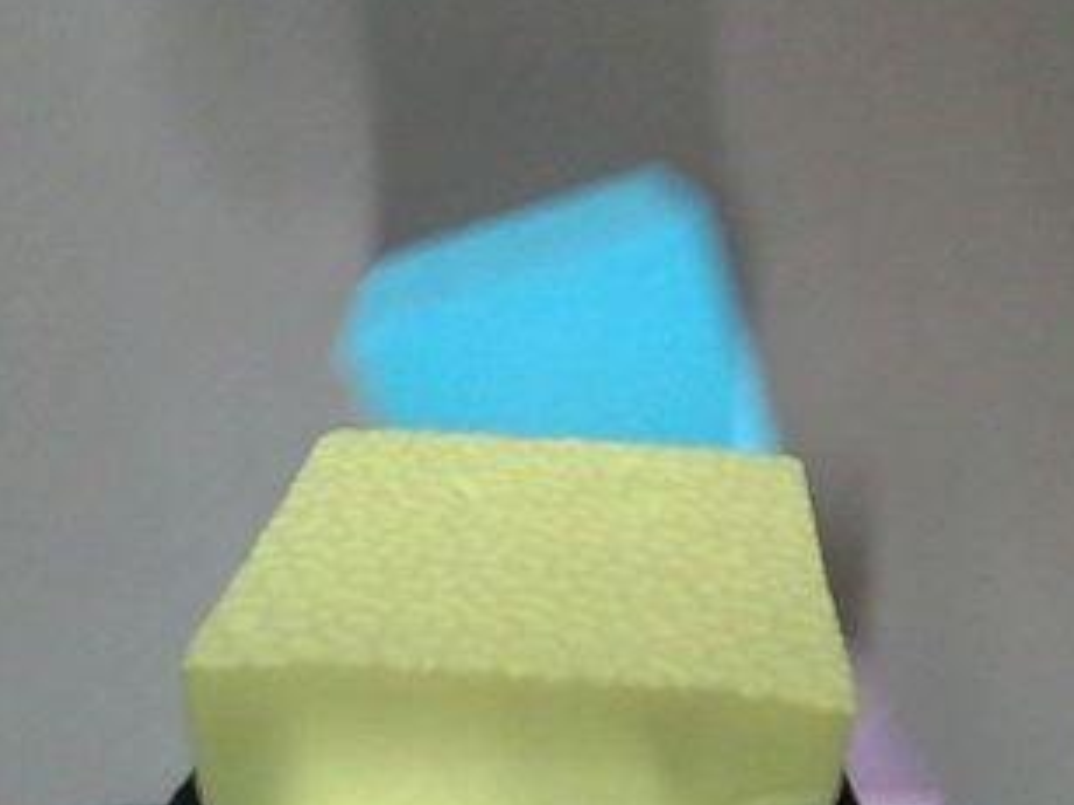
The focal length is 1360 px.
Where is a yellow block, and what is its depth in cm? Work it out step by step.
Position in the image: (519, 691)
Edge pixels: (201, 766), (841, 766)
Span in pixels = 841 - 201 = 640 px
Actual span ≈ 5.8 cm
Depth = focal length × actual span / span in pixels = 1360 × 5.8 / 640 = 12.3 cm
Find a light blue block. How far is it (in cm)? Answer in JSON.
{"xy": [564, 316], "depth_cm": 21.4}
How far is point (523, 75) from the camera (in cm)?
26.4
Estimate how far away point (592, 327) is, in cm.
21.5
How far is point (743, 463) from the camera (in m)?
0.169
